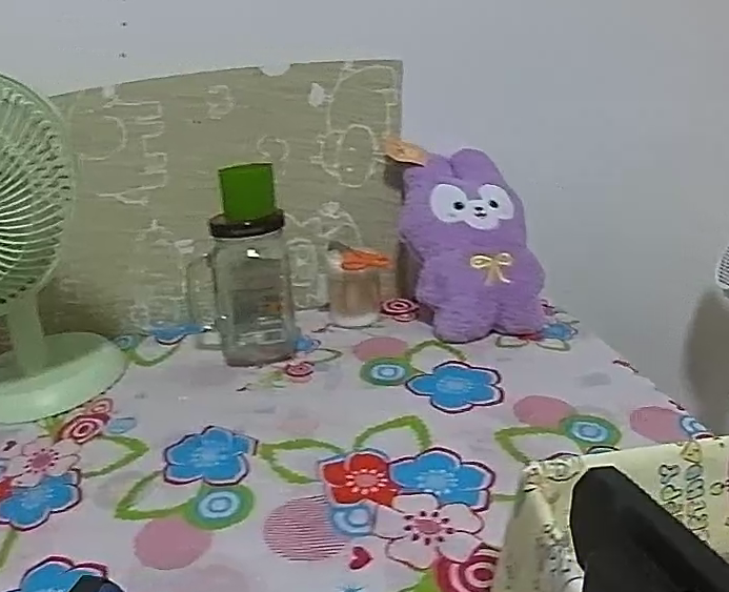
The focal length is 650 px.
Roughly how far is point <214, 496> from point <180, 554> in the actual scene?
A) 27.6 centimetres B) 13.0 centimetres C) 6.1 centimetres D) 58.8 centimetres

C

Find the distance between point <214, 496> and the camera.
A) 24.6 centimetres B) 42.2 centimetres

B

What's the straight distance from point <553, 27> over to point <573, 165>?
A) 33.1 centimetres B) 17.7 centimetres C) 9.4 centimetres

B

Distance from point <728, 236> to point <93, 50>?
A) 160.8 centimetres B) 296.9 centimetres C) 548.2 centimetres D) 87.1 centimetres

D

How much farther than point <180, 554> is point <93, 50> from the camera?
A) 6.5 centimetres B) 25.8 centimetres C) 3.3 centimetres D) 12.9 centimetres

B

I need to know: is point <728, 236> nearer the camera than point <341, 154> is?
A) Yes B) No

B

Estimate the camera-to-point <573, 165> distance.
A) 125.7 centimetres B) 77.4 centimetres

B

